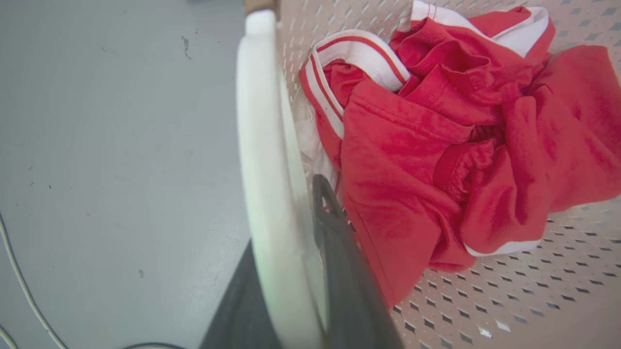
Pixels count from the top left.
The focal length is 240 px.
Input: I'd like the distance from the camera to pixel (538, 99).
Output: Depth: 19.3 centimeters.
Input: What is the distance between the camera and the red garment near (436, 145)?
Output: Maybe 19.7 centimeters.
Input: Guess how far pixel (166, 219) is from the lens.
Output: I'd estimate 42.7 centimeters.
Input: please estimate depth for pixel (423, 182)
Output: Close to 19.8 centimeters.
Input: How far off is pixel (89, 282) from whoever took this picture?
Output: Maybe 42.4 centimeters.
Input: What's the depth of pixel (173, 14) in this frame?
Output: 41.2 centimeters or so.
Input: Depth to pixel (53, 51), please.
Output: About 39.9 centimeters.
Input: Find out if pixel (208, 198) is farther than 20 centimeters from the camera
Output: Yes.
